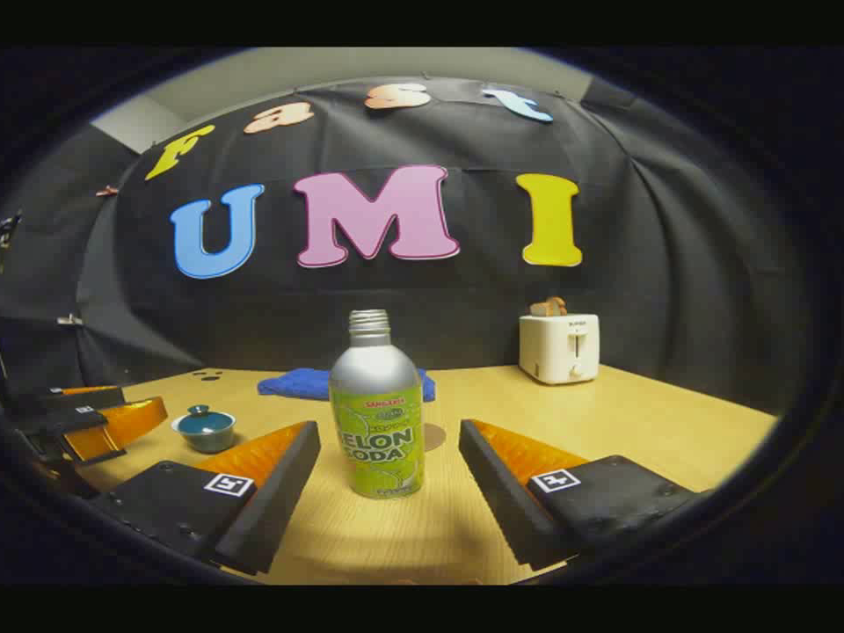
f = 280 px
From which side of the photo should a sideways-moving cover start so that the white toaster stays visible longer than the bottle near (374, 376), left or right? left
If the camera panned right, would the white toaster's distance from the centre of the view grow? no
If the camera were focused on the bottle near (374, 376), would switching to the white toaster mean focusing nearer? no
